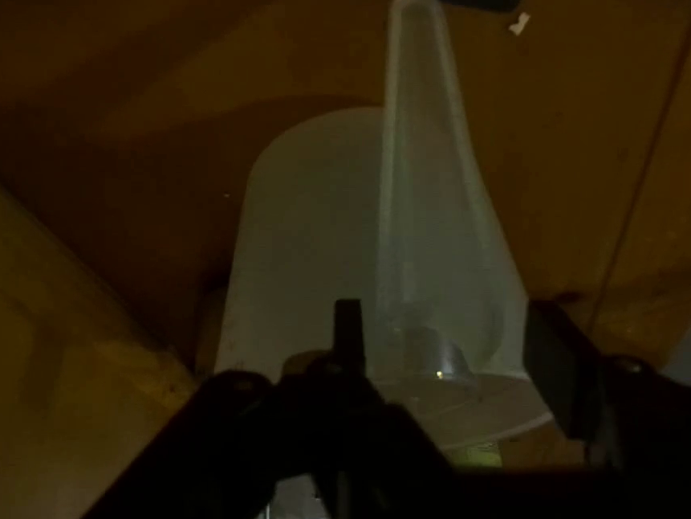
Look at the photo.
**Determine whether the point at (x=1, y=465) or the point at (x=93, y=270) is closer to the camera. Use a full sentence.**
Looking at the point at (x=1, y=465) and the point at (x=93, y=270), the camera sits closer to the point at (x=1, y=465).

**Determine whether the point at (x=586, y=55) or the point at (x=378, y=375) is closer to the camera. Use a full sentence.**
Looking at the point at (x=586, y=55) and the point at (x=378, y=375), the camera sits closer to the point at (x=378, y=375).

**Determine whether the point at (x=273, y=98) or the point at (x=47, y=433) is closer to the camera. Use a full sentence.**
Looking at the point at (x=273, y=98) and the point at (x=47, y=433), the camera sits closer to the point at (x=273, y=98).

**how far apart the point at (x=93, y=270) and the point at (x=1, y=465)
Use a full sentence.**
The distance from the point at (x=93, y=270) to the point at (x=1, y=465) is 113mm.

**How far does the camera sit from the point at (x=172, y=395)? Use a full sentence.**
The range from the camera to the point at (x=172, y=395) is 411mm.

